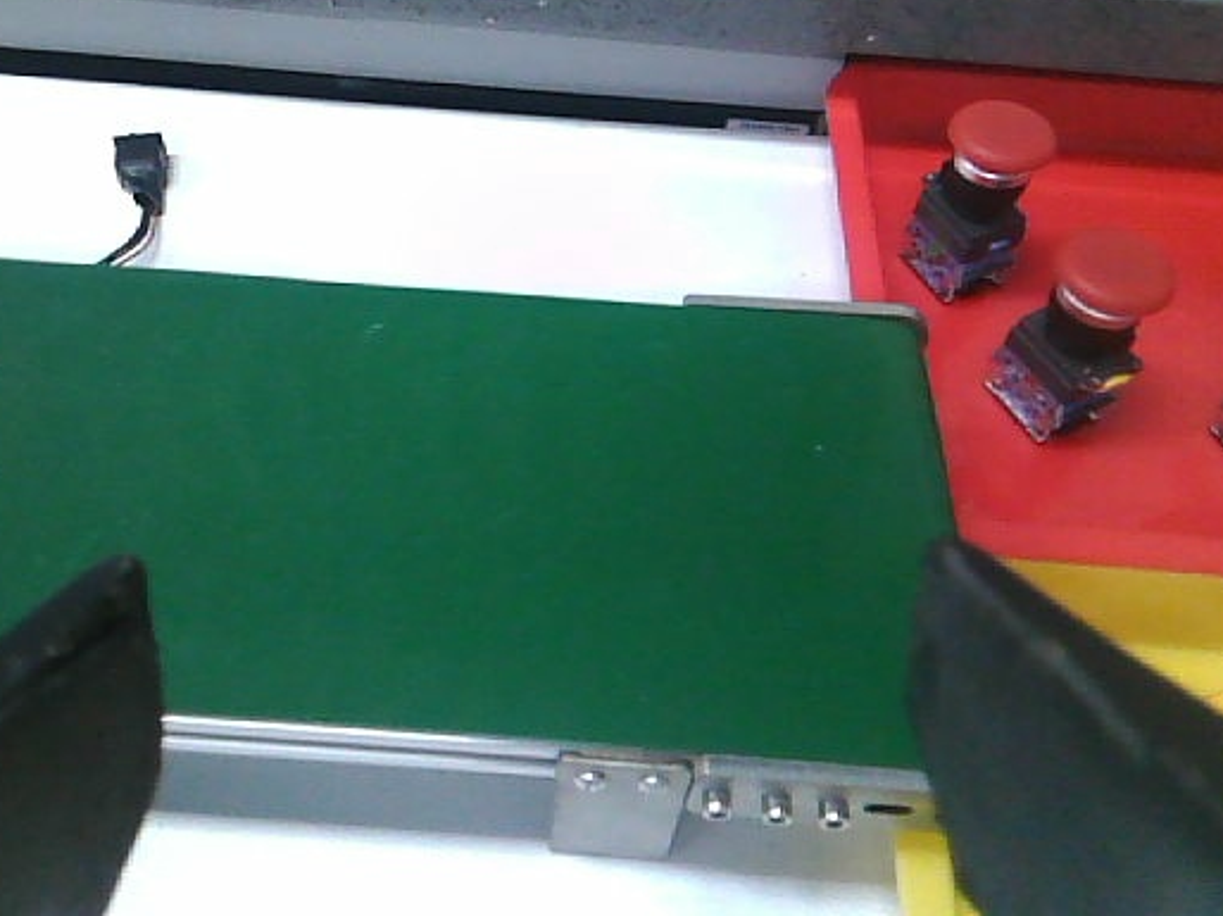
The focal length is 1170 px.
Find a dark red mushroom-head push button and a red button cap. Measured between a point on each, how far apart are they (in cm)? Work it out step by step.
Dark red mushroom-head push button: pixel (967, 227), depth ≈ 44.9 cm
Red button cap: pixel (1002, 136), depth ≈ 42.6 cm
Difference across the image ≈ 3.1 cm
Depth difference = 44.9 − 42.6 = 2.3 cm
Distance = √(difference across the image² + depth difference²) = √(3.1² + 2.3²) = 3.9 cm
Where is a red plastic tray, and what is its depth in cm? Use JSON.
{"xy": [1183, 165], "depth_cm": 52.8}
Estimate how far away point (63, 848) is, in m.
0.094
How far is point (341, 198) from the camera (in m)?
0.512
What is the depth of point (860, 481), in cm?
34.1
